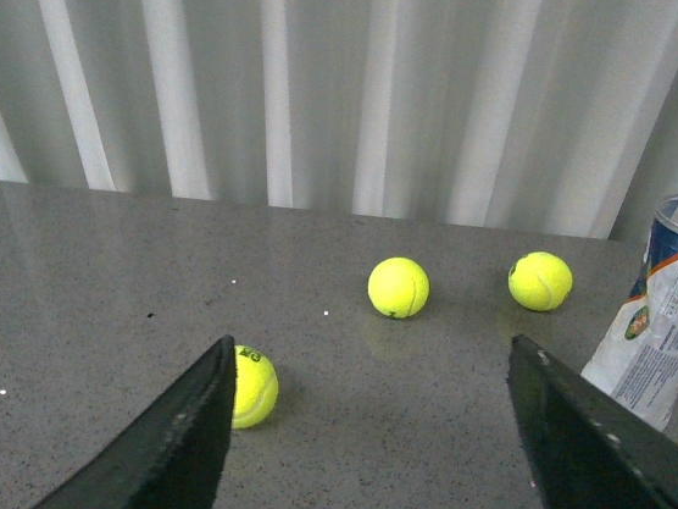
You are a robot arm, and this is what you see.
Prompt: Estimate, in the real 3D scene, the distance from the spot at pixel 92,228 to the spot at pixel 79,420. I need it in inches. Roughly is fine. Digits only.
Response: 14

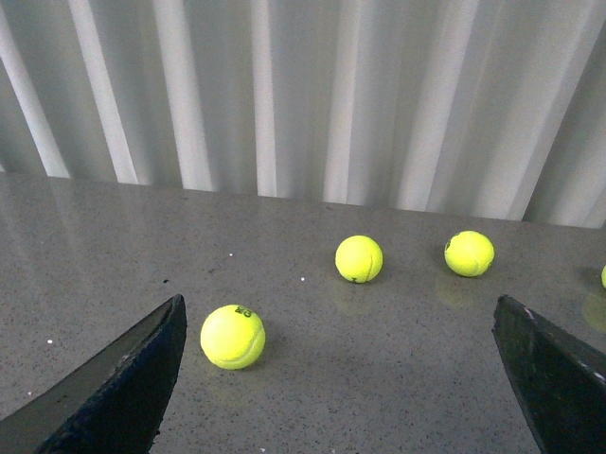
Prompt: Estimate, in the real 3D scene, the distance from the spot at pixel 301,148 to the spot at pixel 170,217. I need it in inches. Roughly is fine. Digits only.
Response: 11

